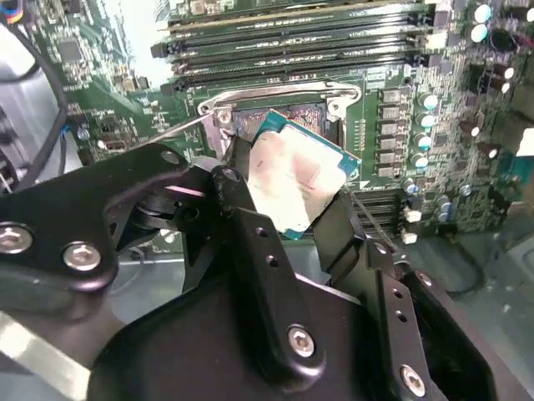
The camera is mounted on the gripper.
The chip at (x=69, y=50) measures 13 millimetres across.
